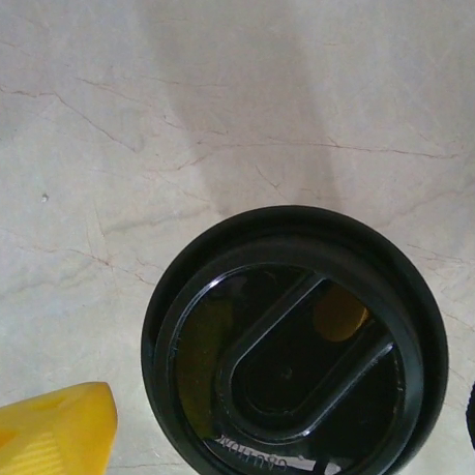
Forward distance along the approach axis, fingertips to the round black lid @ [293, 353]?
=> 1.8 centimetres in the pointing direction.
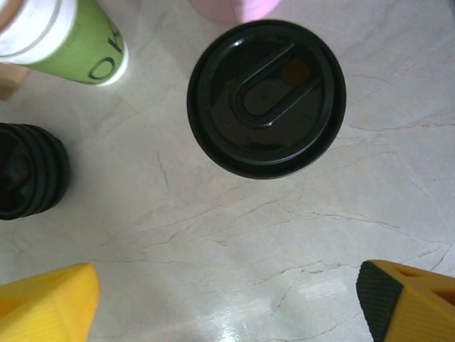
Forward distance along the approach axis, fingertips to the takeout coffee @ [266, 107]?
=> 8.0 centimetres in the pointing direction.
